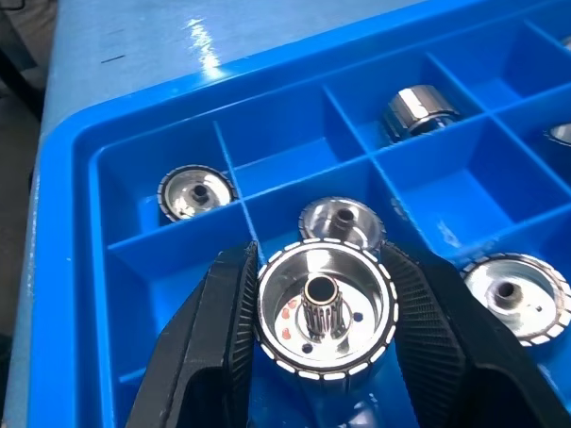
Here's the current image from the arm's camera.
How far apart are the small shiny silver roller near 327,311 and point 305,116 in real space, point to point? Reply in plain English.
The distance separating the small shiny silver roller near 327,311 and point 305,116 is roughly 12.4 cm.

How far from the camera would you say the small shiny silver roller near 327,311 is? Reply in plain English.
From the lens, the small shiny silver roller near 327,311 is about 8.4 cm away.

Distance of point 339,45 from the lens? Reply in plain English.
The range from the camera to point 339,45 is 16.6 cm.

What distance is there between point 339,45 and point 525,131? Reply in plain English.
The straight-line distance between point 339,45 and point 525,131 is 9.5 cm.

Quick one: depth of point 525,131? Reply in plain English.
Looking through the camera, point 525,131 is about 17.2 cm away.

